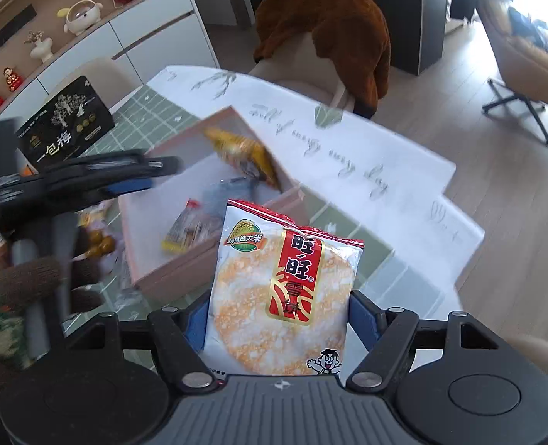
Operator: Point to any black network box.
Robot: I can't see the black network box here.
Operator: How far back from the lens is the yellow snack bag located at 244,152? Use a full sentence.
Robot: The scene depth at the yellow snack bag located at 244,152 is 310mm.
